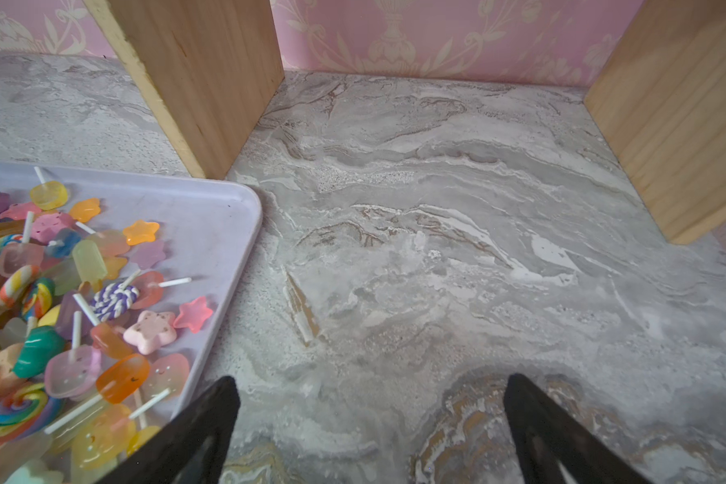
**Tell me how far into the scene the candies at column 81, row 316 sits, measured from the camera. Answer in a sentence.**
The depth of the candies at column 81, row 316 is 15.5 cm.

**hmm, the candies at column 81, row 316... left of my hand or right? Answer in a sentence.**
The candies at column 81, row 316 are positioned to the gripper's left.

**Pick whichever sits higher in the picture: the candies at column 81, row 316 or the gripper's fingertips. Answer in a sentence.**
In the picture, the candies at column 81, row 316 appears higher than the gripper's fingertips.

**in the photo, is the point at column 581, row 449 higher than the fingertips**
No.

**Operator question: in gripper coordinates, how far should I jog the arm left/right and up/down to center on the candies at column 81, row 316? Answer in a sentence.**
You'd move 16.3 cm to the left and 2.0 cm down.

